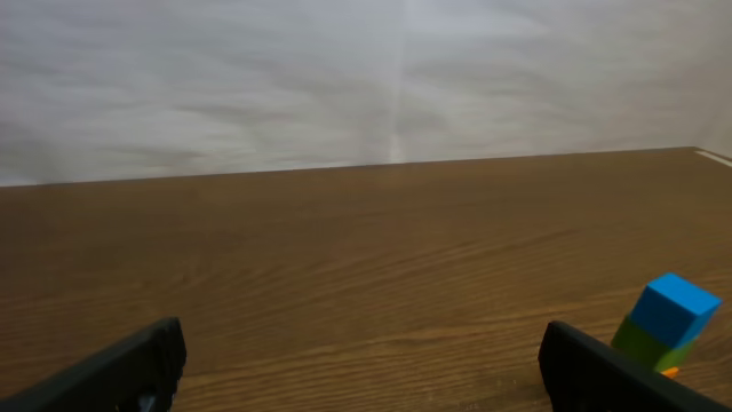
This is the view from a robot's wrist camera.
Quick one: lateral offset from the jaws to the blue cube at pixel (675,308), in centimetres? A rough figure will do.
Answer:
17 centimetres to the right
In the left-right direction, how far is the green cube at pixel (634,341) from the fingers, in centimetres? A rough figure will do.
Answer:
17 centimetres to the right
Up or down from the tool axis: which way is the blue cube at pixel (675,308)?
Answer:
down
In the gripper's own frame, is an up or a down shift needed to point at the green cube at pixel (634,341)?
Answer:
down
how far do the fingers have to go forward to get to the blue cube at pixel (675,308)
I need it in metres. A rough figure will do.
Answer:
0.10 metres
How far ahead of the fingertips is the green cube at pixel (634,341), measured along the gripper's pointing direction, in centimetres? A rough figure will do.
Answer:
11 centimetres
